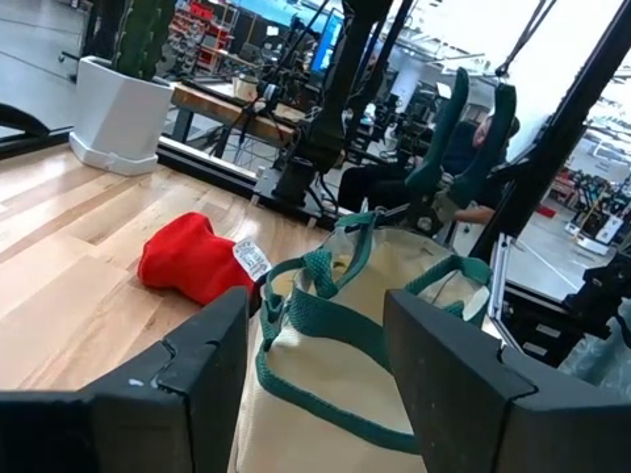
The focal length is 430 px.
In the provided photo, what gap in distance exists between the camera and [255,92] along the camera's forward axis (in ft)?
6.359

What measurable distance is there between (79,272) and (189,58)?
158.47 inches

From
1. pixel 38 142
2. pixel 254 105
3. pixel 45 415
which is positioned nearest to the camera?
pixel 45 415

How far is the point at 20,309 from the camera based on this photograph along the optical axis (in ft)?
1.002

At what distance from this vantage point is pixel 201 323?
0.265ft

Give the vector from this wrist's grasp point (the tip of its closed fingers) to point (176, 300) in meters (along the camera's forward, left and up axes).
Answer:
(0.289, 0.134, -0.041)

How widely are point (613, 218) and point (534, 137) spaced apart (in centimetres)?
375.9

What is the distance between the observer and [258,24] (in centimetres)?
377.7

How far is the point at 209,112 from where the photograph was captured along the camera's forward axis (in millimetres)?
1736

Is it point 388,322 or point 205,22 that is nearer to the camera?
point 388,322

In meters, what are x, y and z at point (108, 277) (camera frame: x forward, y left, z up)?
(0.387, 0.196, -0.039)

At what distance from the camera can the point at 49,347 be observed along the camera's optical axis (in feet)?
0.939

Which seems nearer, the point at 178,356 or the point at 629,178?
the point at 178,356

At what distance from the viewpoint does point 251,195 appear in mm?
756

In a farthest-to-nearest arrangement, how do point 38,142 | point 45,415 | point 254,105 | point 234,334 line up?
point 254,105 → point 38,142 → point 234,334 → point 45,415

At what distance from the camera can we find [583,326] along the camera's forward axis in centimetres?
84.4

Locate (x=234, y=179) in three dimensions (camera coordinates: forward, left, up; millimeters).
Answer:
(772, 149, 105)

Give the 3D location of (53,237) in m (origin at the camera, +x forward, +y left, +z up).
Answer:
(0.407, 0.265, -0.001)

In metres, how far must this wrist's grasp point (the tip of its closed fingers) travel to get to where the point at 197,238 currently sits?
0.317

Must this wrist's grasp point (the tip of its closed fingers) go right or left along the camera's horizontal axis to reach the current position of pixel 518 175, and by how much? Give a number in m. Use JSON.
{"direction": "right", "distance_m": 0.335}

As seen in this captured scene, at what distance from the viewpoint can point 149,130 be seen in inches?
24.64

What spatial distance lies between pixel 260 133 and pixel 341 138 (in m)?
1.111

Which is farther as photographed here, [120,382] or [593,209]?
[593,209]

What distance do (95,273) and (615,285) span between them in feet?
2.806

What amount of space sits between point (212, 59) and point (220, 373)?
425.9 cm

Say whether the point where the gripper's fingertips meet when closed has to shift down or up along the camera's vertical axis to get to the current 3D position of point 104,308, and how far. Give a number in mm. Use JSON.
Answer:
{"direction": "down", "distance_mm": 41}

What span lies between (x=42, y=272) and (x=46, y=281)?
0.045 ft
